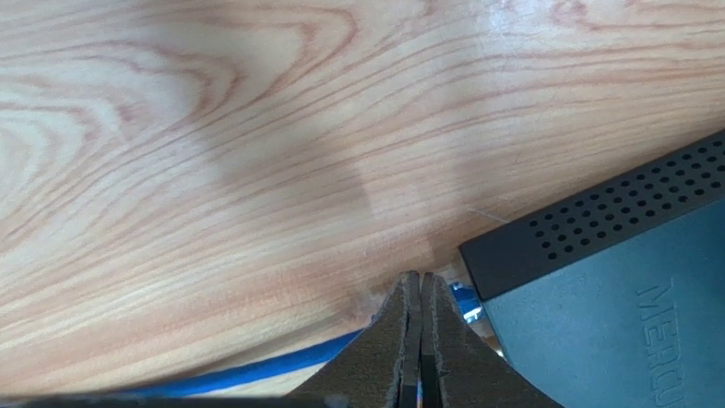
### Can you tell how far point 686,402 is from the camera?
21.7 centimetres

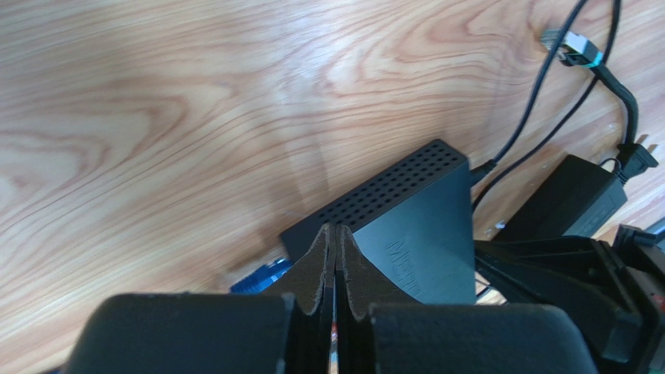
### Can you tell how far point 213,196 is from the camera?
14.2 centimetres

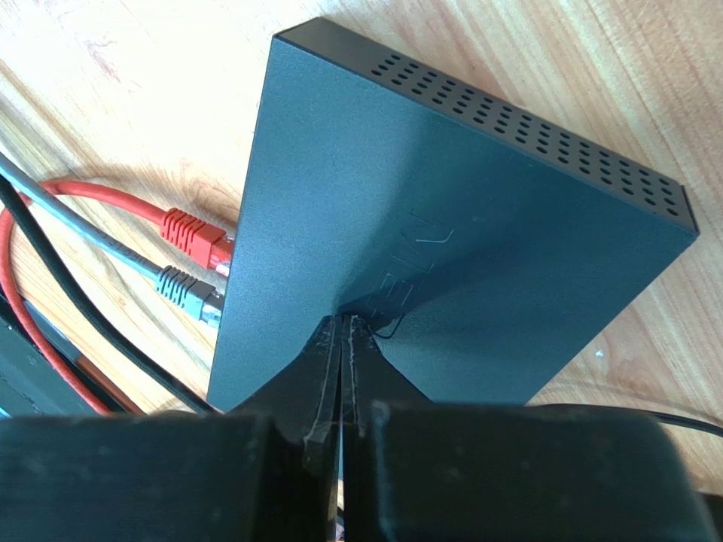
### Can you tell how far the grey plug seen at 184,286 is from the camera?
18.4 centimetres

